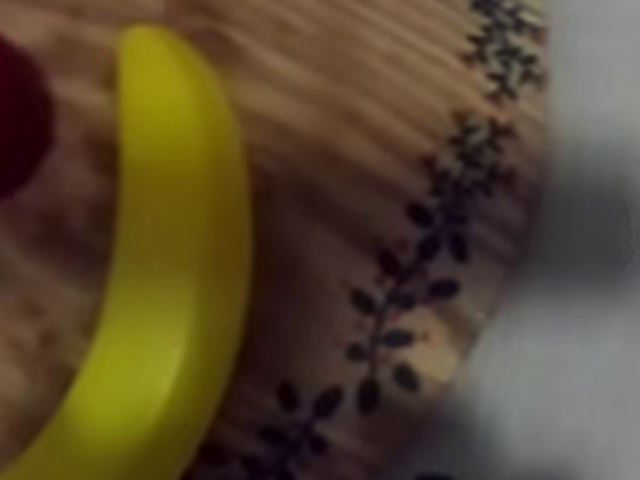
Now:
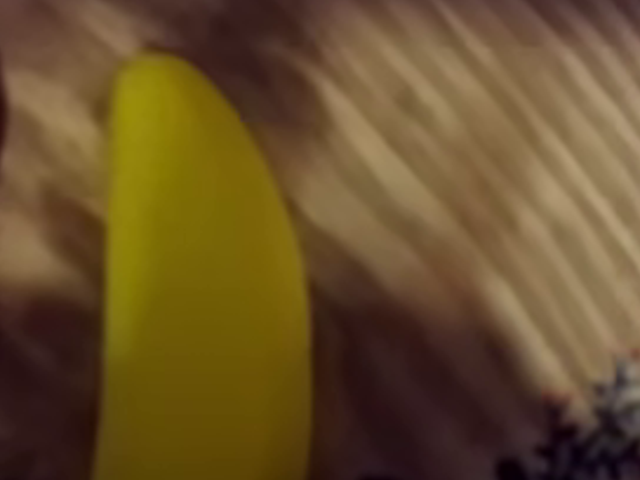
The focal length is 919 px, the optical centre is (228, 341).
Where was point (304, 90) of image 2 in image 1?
[223, 40]
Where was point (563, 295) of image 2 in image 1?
[408, 94]
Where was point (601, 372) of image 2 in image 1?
[448, 130]
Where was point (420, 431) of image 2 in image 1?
[350, 206]
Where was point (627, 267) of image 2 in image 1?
[439, 64]
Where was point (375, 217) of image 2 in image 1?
[281, 91]
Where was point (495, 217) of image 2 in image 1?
[350, 66]
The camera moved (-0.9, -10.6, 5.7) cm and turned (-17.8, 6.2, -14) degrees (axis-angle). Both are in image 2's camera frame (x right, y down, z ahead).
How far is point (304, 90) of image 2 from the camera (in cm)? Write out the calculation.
In image 1: (223, 40)
Lens distortion: too large to triangulate
Depth by eye ≈ 13.6 cm
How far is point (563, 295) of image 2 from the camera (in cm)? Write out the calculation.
In image 1: (408, 94)
Lens distortion: too large to triangulate
Depth by eye ≈ 13.5 cm
